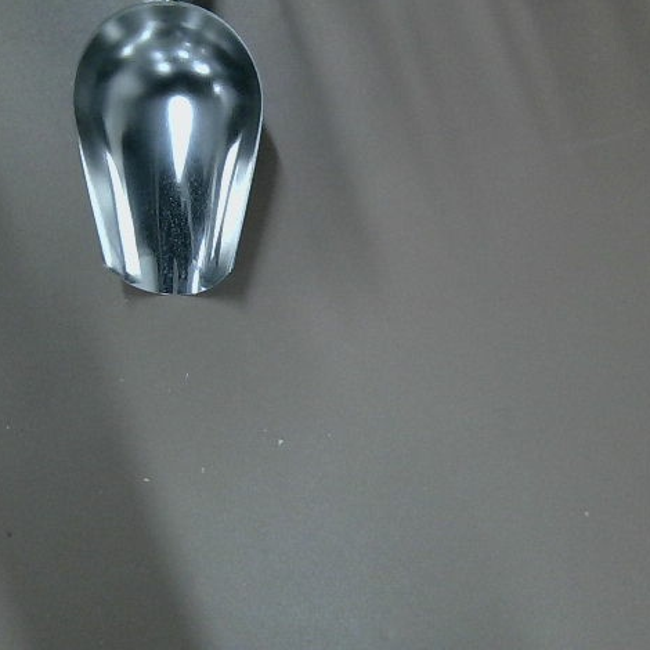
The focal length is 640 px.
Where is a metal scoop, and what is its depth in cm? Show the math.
Position in the image: (172, 154)
Opposite edges: (79, 141), (259, 141)
Size in the image = 259 − 79 = 180 px
Real size ≈ 9.1 cm
Distance = focal length × real size ÷ size in the image = 640 × 9.1 ÷ 180 = 32.4 cm
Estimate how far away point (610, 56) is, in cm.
37.9
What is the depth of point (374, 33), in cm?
37.0
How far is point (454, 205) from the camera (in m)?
0.370
